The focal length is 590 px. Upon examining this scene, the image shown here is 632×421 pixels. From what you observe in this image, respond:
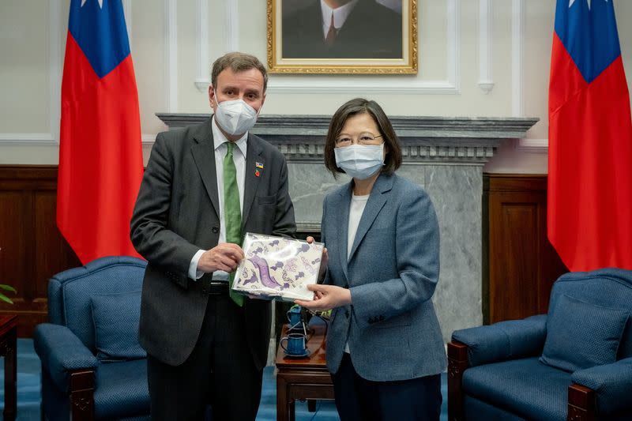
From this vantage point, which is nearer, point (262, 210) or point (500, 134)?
point (262, 210)

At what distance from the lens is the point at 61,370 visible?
2404 mm

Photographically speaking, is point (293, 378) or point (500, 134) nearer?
point (293, 378)

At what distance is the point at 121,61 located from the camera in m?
3.91

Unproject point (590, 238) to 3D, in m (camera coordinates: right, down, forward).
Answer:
(1.77, 0.18, 3.78)

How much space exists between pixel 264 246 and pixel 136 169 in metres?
2.53

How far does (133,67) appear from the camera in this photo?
419cm

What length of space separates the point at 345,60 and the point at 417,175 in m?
0.97

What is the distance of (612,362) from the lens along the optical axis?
268 centimetres

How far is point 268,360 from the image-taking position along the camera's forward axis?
13.5 ft

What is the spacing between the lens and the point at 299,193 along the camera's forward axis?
4129 millimetres

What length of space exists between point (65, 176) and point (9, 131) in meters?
0.85

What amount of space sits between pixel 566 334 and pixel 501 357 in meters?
0.34

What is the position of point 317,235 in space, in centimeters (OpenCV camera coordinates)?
(1, 18, 420)

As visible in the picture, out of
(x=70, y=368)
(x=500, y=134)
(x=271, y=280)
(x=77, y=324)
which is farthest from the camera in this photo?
(x=500, y=134)

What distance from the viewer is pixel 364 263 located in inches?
64.2

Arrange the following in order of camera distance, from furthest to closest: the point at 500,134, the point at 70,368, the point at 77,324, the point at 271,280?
the point at 500,134
the point at 77,324
the point at 70,368
the point at 271,280

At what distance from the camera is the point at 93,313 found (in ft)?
9.50

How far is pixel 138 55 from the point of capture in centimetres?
423

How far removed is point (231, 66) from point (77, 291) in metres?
1.77

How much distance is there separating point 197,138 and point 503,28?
3160 mm

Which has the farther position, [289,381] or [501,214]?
[501,214]

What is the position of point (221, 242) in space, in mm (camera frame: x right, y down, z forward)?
(-267, 92, 1657)
